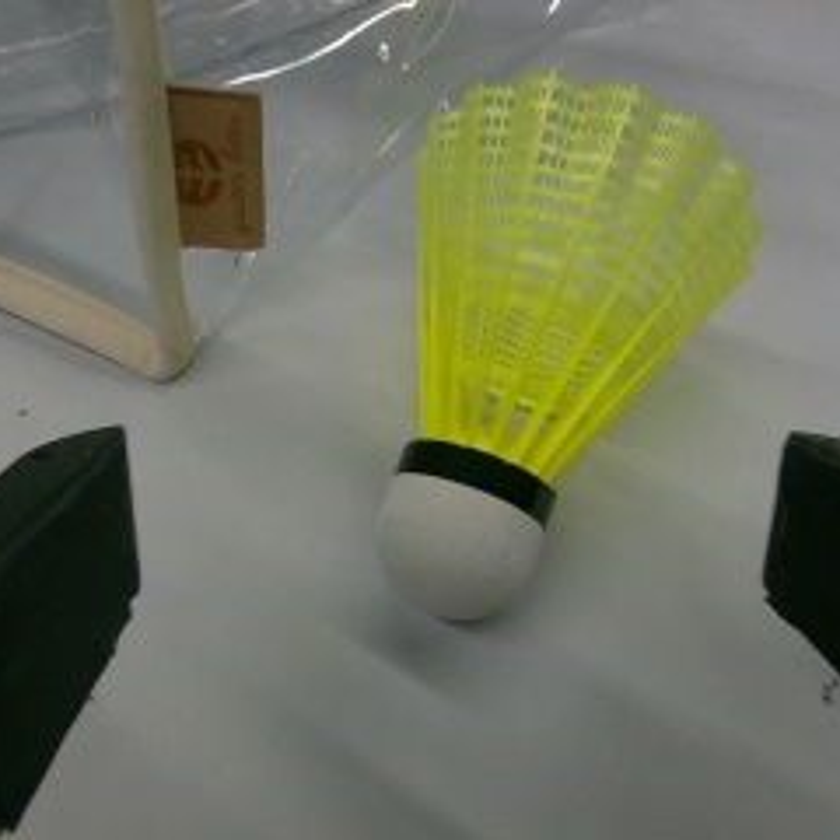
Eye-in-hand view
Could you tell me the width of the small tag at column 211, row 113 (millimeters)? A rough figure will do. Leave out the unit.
16

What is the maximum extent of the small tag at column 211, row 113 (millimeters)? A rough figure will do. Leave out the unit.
30

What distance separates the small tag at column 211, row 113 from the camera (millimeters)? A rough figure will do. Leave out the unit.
139

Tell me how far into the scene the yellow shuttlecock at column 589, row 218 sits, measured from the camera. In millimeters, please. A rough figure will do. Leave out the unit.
116

